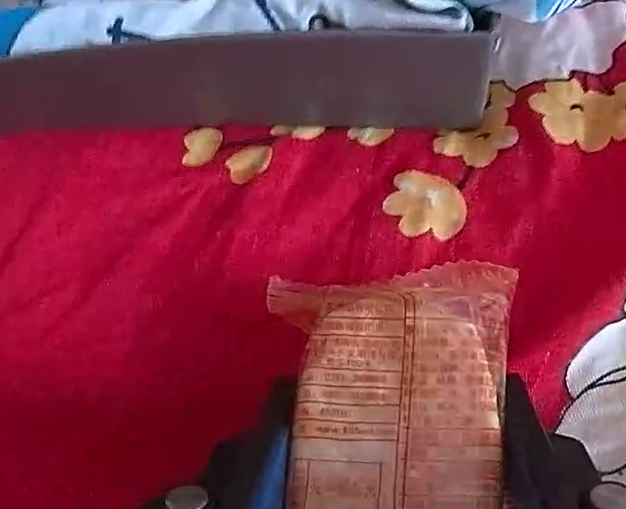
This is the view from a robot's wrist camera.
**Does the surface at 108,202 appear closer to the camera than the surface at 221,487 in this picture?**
no

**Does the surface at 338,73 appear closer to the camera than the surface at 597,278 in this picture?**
no

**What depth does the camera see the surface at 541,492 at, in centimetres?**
7.7 cm

